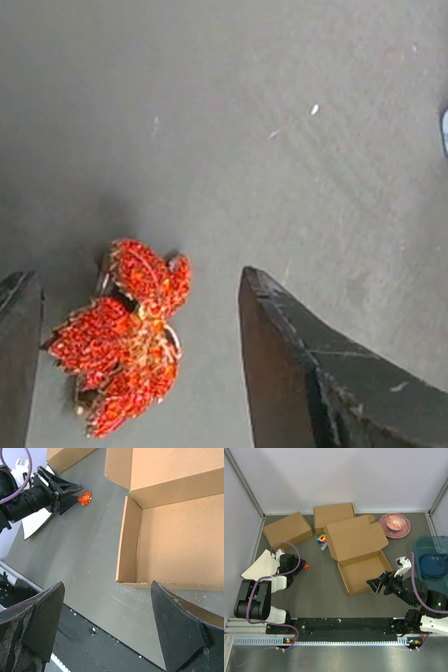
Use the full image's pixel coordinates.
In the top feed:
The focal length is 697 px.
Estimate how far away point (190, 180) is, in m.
0.177
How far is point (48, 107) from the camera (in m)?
0.151
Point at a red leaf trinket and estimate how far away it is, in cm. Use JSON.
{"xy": [123, 336], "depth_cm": 15.4}
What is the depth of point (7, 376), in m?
0.115
